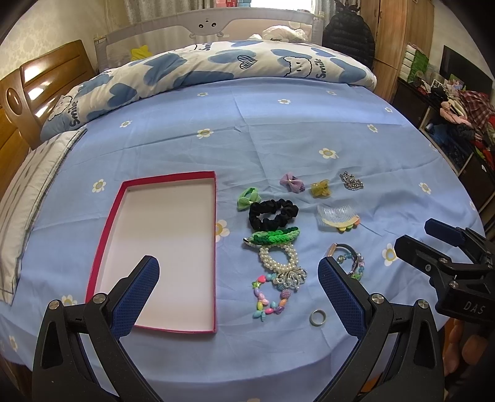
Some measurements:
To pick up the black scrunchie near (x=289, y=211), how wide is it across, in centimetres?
8
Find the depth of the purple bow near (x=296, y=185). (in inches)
14
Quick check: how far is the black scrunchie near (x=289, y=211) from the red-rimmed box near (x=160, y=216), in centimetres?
23
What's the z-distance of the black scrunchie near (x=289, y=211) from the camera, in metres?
0.31
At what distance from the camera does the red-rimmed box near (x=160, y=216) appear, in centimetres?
33
